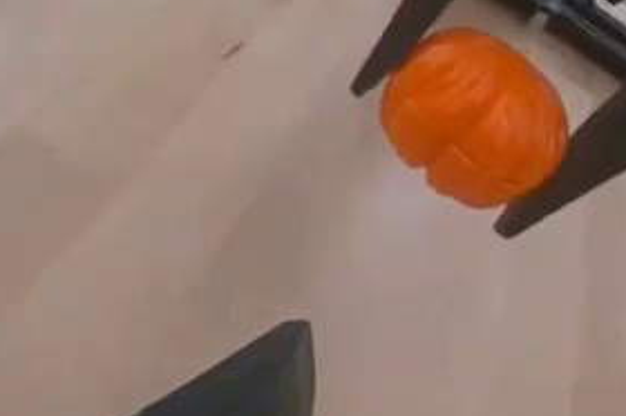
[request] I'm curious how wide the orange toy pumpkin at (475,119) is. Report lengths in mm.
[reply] 49
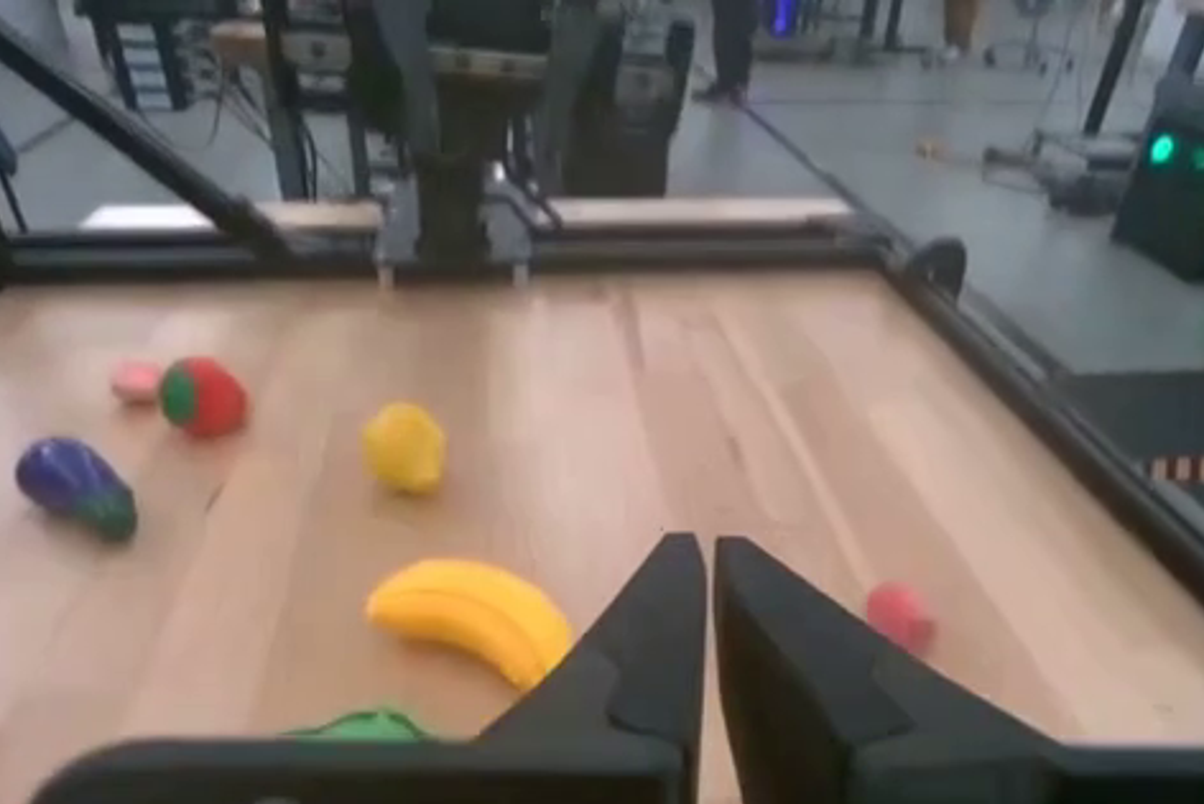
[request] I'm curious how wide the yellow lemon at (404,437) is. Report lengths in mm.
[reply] 41
